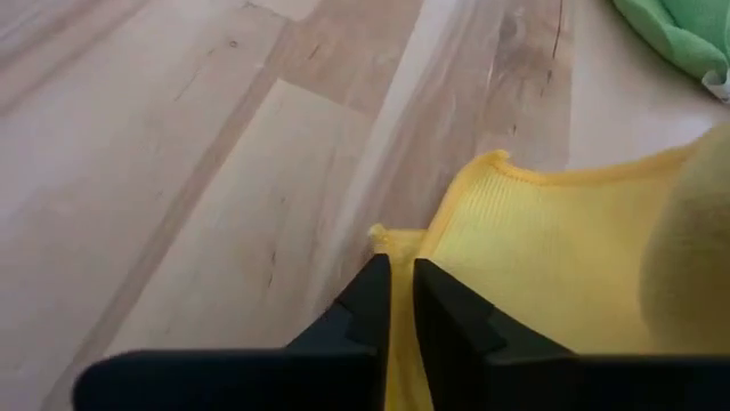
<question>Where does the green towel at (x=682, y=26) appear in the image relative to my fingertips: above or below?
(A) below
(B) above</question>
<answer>B</answer>
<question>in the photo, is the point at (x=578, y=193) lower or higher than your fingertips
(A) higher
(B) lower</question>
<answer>A</answer>
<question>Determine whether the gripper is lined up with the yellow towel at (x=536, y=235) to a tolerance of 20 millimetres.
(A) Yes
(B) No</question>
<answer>B</answer>
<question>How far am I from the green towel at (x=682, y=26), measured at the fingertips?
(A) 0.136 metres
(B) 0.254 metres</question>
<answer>B</answer>
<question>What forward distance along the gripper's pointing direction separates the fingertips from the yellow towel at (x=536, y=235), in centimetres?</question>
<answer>2.6 centimetres.</answer>
